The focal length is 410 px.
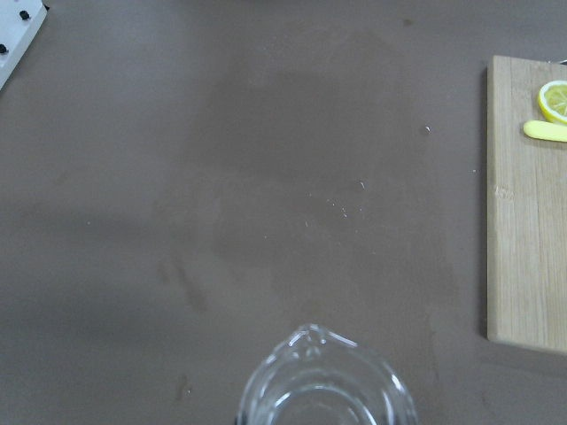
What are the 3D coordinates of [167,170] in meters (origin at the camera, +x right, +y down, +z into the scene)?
(-0.125, -0.044, 0.440)

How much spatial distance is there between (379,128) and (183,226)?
239 millimetres

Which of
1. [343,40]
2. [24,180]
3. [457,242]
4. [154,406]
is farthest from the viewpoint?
[343,40]

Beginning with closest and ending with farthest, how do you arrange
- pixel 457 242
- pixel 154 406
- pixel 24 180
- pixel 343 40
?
1. pixel 154 406
2. pixel 457 242
3. pixel 24 180
4. pixel 343 40

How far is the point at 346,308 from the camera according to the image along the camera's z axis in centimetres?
37.4

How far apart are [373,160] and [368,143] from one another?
2.2cm

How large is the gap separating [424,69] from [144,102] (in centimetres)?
33.6

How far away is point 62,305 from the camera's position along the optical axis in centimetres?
37.9

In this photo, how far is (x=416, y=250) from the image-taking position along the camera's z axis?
0.397m

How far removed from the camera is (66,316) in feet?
1.230

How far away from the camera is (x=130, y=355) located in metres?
0.360

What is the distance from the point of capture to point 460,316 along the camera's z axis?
369mm

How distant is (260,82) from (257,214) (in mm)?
174

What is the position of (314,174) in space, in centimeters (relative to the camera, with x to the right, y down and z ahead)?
(3.1, -3.9, 43.5)

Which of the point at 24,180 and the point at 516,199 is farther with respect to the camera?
the point at 24,180

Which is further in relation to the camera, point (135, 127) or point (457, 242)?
point (135, 127)

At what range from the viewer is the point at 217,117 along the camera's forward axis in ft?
1.539

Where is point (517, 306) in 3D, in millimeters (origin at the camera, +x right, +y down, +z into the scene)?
(203, 83, 356)

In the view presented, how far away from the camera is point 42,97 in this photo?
0.485 metres

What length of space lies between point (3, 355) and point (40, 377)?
0.042m

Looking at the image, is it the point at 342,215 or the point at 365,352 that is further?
the point at 342,215

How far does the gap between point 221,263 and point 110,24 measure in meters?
0.369

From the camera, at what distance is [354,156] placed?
1.457ft
